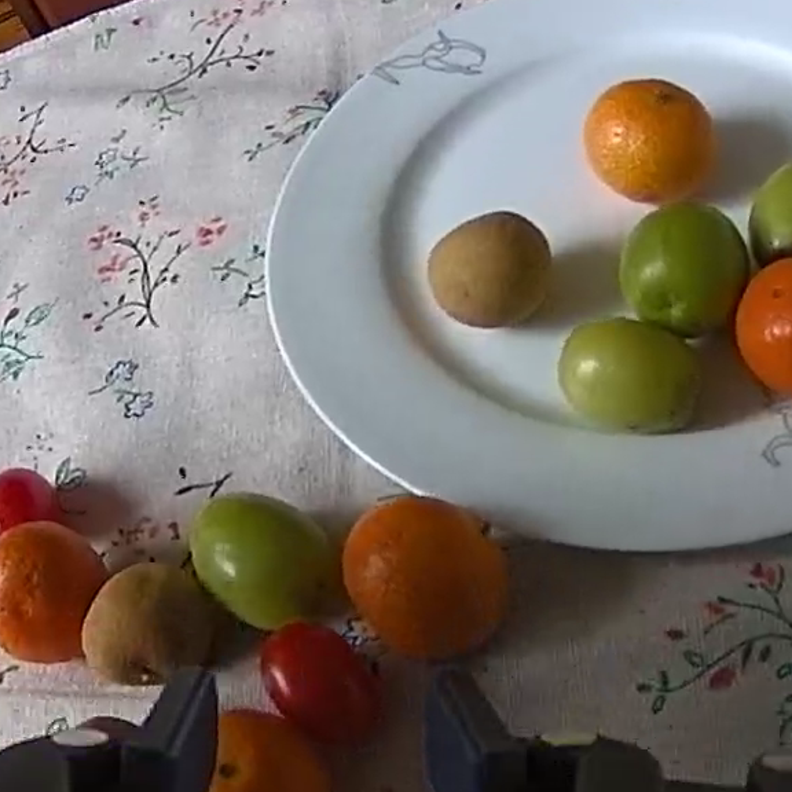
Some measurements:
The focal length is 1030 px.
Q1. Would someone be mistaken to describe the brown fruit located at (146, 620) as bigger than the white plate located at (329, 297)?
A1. yes

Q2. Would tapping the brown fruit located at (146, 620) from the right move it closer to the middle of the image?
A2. no

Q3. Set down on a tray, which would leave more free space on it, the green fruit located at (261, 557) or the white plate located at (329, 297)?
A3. the green fruit

